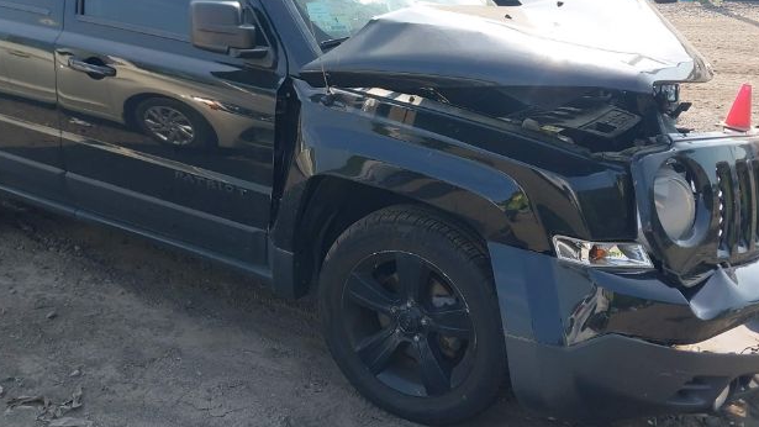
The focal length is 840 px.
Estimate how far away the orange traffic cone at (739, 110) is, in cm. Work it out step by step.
Endpoints: (743, 83), (741, 131)
Actual span ≈ 25.1 cm
Span in the image = √((743 − 741)² + (131 − 83)²) = 48 px
Distance from the camera = focal length × actual span ÷ span in the image = 840 × 25.1 ÷ 48 = 439.2 cm
